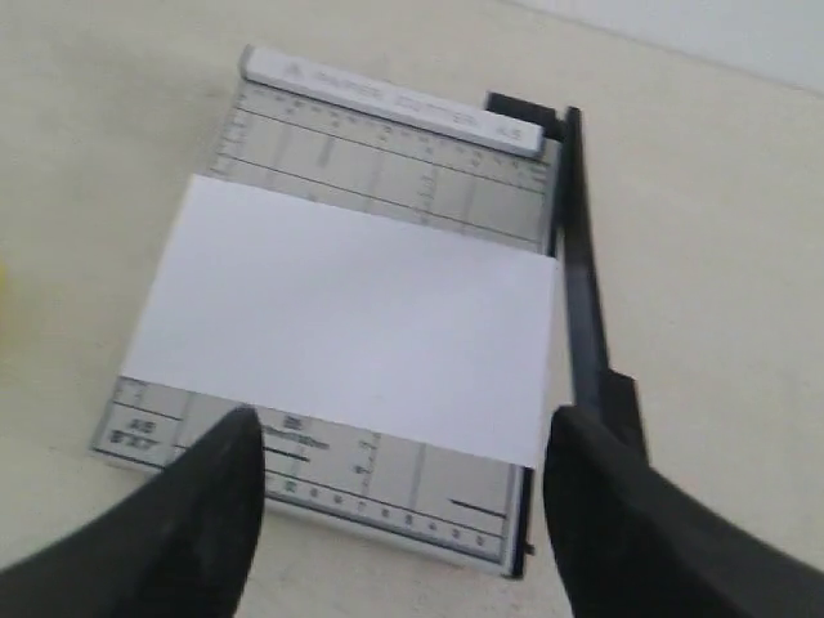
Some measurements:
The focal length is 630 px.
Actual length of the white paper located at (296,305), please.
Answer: 7 in
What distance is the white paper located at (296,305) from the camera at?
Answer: 12 in
